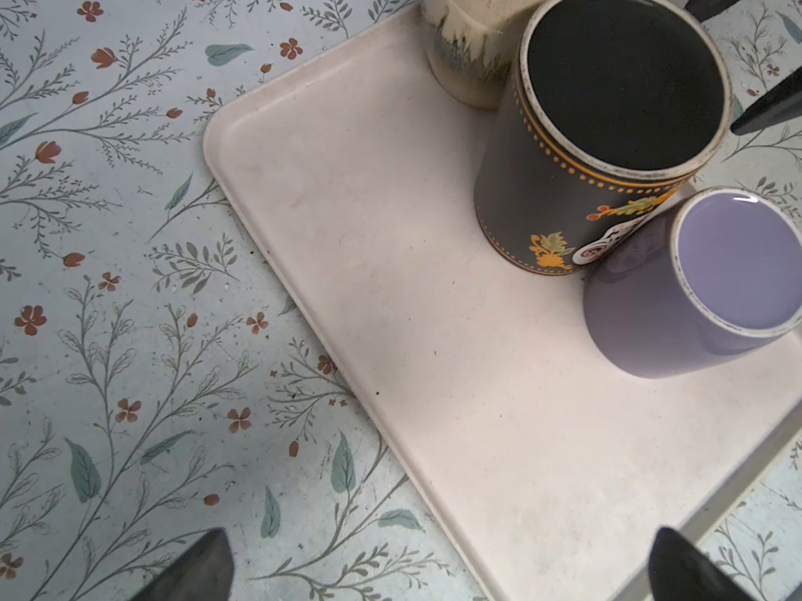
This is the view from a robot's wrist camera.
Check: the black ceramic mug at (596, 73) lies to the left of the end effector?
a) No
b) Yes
a
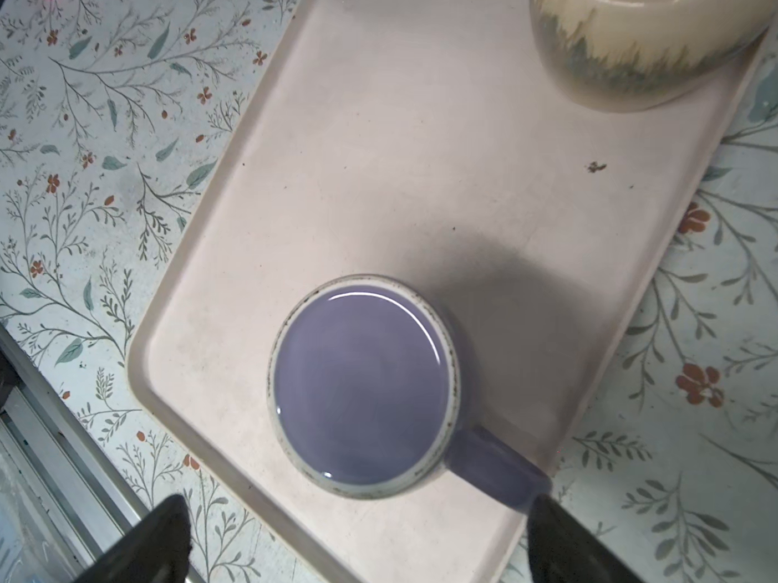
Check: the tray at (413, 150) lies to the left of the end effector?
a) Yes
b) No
b
